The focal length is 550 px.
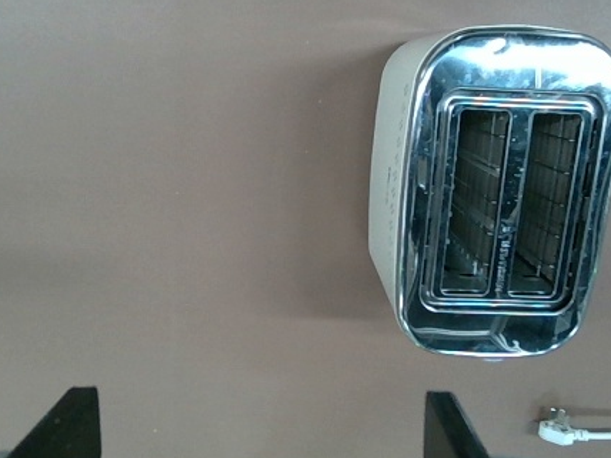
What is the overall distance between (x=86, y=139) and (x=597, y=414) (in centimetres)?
66.1

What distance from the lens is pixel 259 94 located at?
0.547m

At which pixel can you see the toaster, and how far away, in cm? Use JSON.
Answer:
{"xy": [503, 207], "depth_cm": 40.0}

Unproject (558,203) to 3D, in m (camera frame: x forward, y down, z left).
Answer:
(0.414, -0.020, -0.190)

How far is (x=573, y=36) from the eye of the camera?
1.218 feet

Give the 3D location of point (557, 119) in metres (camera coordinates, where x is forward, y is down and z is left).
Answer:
(0.409, -0.082, -0.189)

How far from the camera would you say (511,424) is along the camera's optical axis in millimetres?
667

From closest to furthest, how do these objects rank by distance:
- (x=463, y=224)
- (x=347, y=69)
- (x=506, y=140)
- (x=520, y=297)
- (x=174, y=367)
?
(x=506, y=140)
(x=520, y=297)
(x=463, y=224)
(x=347, y=69)
(x=174, y=367)

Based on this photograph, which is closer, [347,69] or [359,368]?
[347,69]

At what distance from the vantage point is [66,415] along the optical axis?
13.4 centimetres

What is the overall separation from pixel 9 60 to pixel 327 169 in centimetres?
33.2

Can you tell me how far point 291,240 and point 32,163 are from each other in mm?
279

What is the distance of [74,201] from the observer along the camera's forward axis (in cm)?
57.2

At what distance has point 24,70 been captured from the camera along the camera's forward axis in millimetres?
532

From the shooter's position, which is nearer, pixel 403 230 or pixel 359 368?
pixel 403 230

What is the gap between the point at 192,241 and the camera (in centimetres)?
58.9

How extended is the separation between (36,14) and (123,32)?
8.4 centimetres

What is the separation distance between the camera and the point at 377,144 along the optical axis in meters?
0.527
